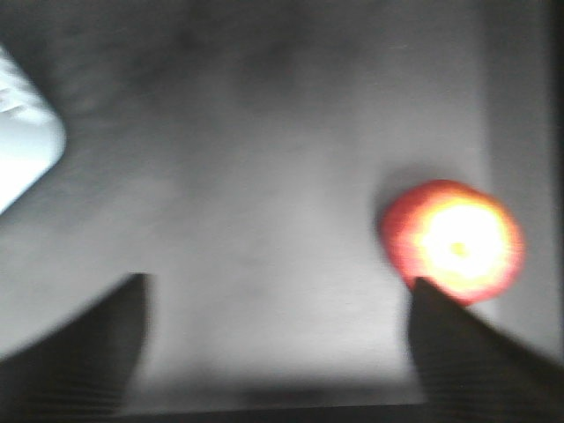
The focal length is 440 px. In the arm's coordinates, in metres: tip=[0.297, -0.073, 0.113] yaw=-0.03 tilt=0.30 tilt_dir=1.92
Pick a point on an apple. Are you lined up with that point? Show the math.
Apple: pixel (447, 233)
Spot straight below the gripper: (310, 214)
Gap right in the image: about 0.082 m
Gap up in the image: about 0.000 m
Image right, in the arm's axes = (cos(yaw), sin(yaw)) = (cos(-0.03), sin(-0.03)) = (1.000, -0.030)
Image up, in the arm's axes = (-sin(yaw), cos(yaw)) = (0.030, 1.000)
Move = gap right * image right + gap up * image up = 0.082 * (1.000, -0.030) + 0.000 * (0.030, 1.000) = (0.082, -0.002) m
New position = tip + move = (0.297, -0.073) + (0.082, -0.002) = (0.379, -0.075) m
Distance to move = sqrt(0.082^2 + (-0.002)^2) = 0.082 m
Lined up (within 0.02 m)? 0.082 >= 0.02, so no
